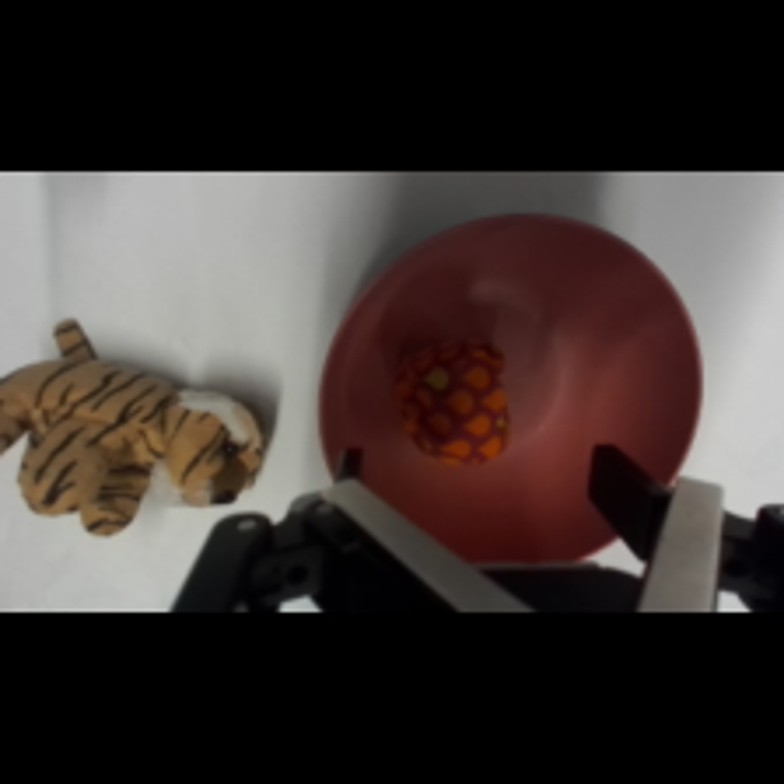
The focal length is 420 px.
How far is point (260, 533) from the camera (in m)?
0.10
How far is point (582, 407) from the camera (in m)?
0.24
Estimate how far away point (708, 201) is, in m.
0.22
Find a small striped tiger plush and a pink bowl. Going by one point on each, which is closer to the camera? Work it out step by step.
Small striped tiger plush: pixel (99, 432), depth ≈ 19.2 cm
Pink bowl: pixel (600, 348), depth ≈ 22.2 cm
Compare the depths: 19.2 < 22.2
Answer: small striped tiger plush
